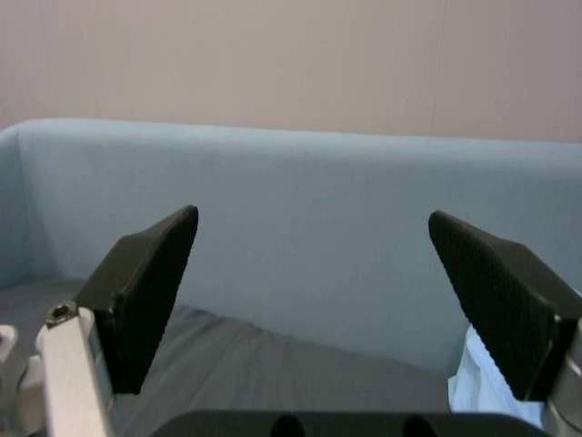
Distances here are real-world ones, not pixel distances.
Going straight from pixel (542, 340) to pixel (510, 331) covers one centimetre.
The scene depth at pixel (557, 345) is seven centimetres.
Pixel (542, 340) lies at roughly seven centimetres from the camera.
